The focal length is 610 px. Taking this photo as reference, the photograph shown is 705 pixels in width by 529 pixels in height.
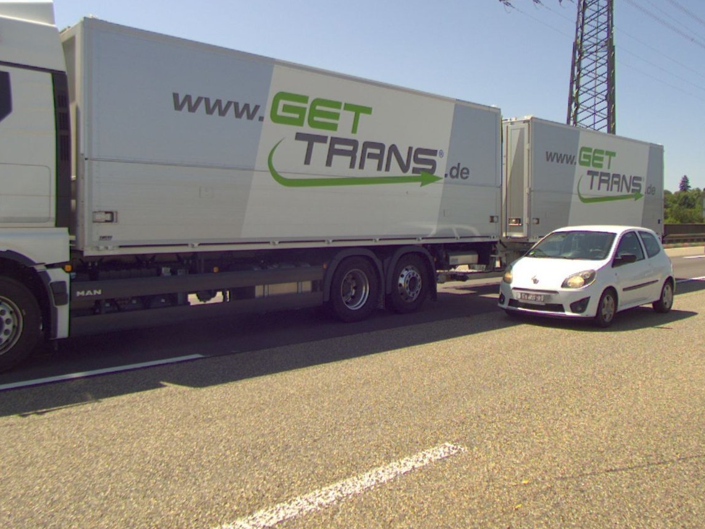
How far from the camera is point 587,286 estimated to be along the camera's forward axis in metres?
9.12

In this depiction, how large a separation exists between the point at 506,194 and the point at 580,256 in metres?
3.68

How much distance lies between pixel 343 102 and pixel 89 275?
4.38 metres

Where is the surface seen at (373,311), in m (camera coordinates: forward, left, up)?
(10.38, -0.34, -0.74)

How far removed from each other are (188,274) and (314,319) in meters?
2.22

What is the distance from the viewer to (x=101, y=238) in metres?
6.48

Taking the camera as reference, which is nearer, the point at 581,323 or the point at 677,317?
the point at 581,323

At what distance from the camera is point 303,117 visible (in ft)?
27.8

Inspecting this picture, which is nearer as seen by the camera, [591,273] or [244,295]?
[244,295]

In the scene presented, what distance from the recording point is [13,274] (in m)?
6.39

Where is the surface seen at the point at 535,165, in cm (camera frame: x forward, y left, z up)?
(1253, -366, 193)

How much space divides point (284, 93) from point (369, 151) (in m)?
1.79

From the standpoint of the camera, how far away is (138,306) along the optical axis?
7.04 m

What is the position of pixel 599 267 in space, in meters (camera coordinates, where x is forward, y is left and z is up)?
(9.24, -3.58, -0.03)

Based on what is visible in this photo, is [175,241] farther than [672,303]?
No

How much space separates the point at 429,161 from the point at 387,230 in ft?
5.01

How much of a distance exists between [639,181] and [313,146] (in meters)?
11.2

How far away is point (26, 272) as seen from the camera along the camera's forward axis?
652 centimetres

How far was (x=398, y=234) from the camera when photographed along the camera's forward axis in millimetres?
9901

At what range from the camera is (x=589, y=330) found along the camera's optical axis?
349 inches

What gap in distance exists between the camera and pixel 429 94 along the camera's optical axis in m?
10.3

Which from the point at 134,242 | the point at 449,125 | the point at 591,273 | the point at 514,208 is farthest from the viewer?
the point at 514,208

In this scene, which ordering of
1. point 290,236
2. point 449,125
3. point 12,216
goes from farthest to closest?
point 449,125 → point 290,236 → point 12,216
